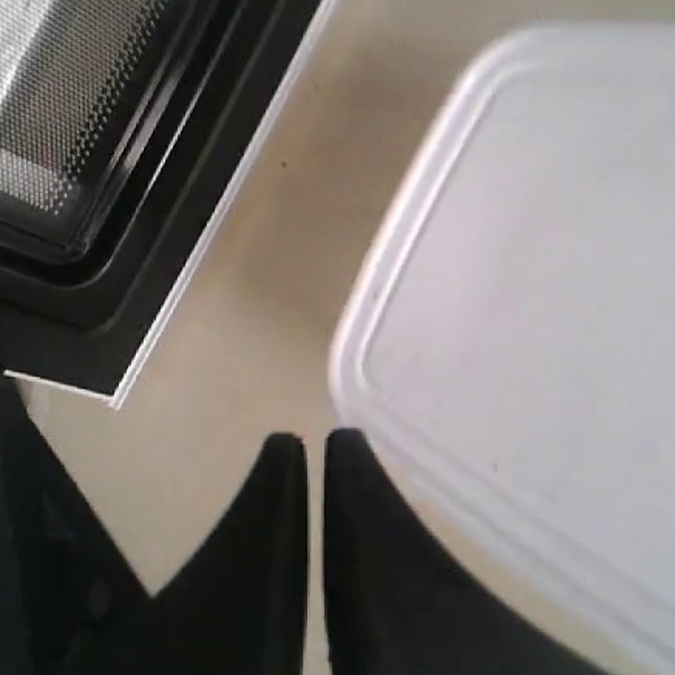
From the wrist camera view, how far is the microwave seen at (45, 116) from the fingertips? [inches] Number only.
10.0

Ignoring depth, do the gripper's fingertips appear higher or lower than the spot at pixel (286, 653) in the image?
higher

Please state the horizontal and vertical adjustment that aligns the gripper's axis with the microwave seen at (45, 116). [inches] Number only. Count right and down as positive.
-4.3, -1.1

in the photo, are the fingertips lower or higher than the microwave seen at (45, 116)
lower

